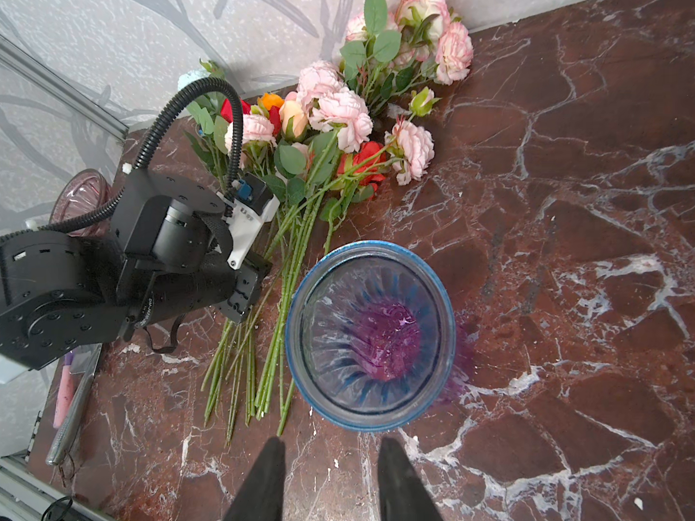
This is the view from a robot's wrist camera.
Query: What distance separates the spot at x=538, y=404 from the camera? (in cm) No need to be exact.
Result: 33 centimetres
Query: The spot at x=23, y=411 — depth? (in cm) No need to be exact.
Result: 64 centimetres
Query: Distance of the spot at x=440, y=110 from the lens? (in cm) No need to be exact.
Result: 47 centimetres
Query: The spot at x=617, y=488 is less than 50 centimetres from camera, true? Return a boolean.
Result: True
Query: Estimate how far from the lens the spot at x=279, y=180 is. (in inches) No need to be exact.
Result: 17 inches
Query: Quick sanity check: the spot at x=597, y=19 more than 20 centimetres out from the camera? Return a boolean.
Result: True
